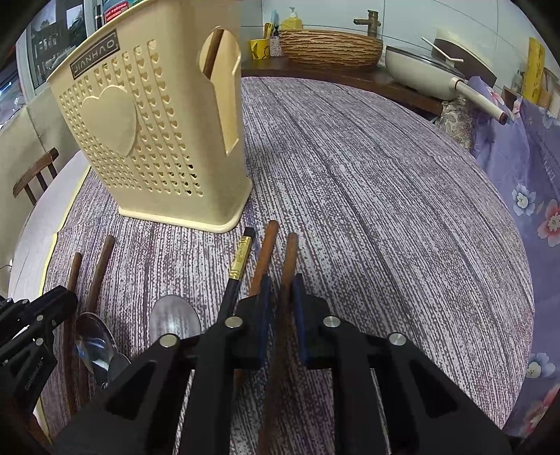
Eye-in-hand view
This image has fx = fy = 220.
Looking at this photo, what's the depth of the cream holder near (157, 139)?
Roughly 9.6 centimetres
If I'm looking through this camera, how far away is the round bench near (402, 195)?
Roughly 17.7 centimetres
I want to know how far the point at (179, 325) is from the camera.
Roughly 10.0 centimetres
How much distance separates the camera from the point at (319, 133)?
Roughly 24.6 centimetres
